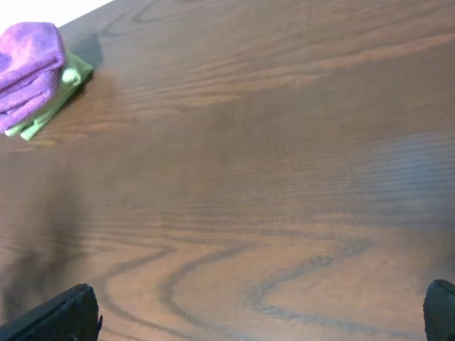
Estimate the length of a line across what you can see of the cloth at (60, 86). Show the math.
Actual size: about 16.5 cm
Edges: (22, 136), (81, 60)
Size in pixels = sqrt((81 - 22)^2 + (136 - 60)^2) = 96 px
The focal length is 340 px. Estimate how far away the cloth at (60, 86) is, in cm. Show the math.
Depth = focal length * actual size / size in pixels = 340 * 16.5 / 96 = 58.4 cm
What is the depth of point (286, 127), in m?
0.343
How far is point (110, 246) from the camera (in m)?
0.385
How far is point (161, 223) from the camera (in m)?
0.365
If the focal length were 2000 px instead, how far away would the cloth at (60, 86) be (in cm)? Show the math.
Depth = focal length * actual size / size in pixels = 2000 * 16.5 / 96 = 343.8 cm
